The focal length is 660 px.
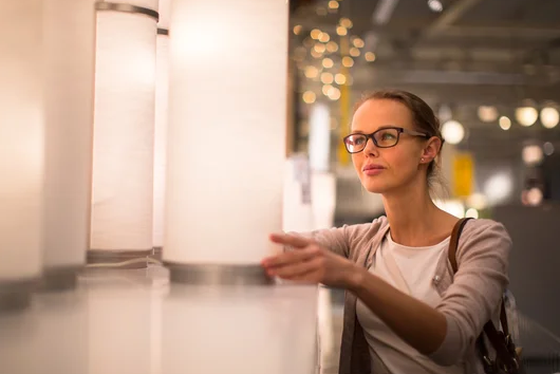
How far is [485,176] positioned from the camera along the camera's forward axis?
2927cm

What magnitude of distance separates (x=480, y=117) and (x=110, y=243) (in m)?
17.9

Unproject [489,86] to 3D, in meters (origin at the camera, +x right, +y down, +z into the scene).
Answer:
(4.83, -2.32, 15.27)

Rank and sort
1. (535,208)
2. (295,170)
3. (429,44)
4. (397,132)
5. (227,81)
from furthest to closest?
(429,44) → (535,208) → (295,170) → (397,132) → (227,81)

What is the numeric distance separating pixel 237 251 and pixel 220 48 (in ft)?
1.04

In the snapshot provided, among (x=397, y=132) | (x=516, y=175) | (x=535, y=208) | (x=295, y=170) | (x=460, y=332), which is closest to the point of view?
(x=460, y=332)

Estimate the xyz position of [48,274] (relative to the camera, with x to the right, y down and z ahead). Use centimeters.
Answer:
(-29, 11, 82)

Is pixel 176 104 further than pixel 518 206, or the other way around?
pixel 518 206

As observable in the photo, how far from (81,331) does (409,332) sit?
694mm

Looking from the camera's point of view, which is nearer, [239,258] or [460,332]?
[239,258]

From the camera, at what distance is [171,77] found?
1099 millimetres

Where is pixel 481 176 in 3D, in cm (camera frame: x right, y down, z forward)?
(892, -44, 2941)

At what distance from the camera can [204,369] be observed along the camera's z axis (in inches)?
29.3

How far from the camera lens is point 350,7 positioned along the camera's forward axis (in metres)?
9.94

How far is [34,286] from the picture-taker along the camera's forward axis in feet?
2.63

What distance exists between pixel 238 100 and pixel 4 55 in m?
0.40

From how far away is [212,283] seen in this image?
3.41ft

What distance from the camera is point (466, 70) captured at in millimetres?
13861

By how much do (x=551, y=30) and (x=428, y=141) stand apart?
850cm

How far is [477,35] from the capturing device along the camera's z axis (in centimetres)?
1185

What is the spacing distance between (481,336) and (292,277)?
0.73 metres

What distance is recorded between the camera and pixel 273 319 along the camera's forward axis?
96 cm

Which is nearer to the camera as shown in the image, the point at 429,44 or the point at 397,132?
the point at 397,132
